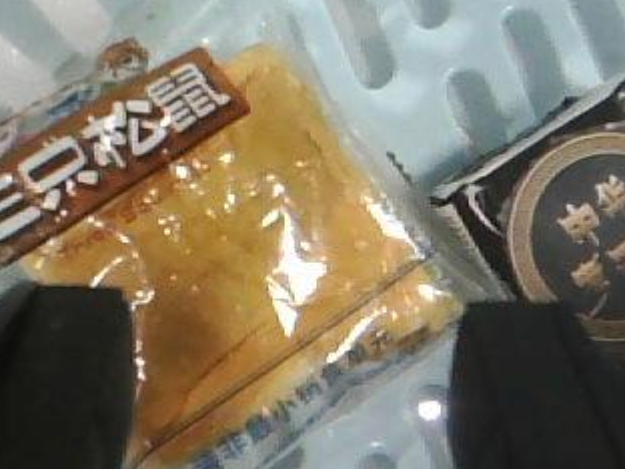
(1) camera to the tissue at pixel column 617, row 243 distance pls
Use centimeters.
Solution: 22.8 cm
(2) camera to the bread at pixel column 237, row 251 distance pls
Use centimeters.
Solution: 20.2 cm
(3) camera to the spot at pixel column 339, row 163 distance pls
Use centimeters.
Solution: 20.9 cm
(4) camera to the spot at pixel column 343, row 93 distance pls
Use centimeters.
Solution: 25.2 cm
